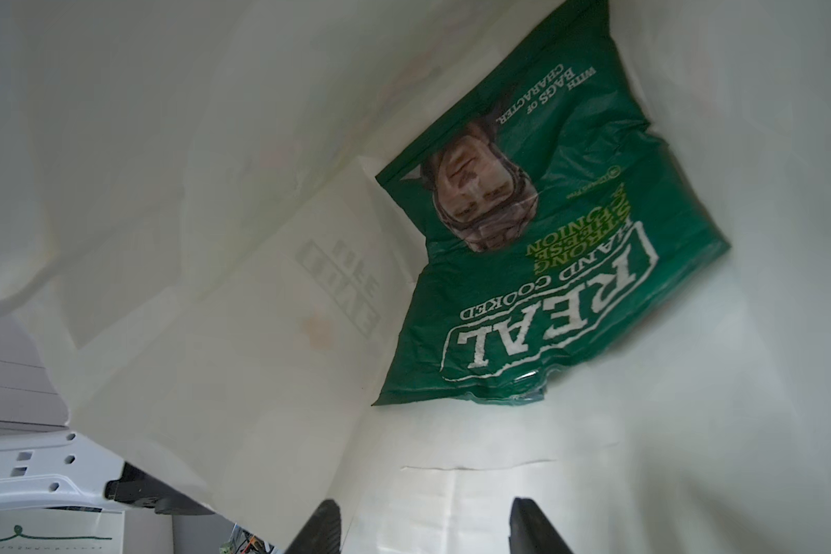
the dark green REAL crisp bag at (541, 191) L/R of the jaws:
Right
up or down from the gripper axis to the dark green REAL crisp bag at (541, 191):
Up
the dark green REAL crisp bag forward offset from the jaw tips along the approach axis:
7.3 inches
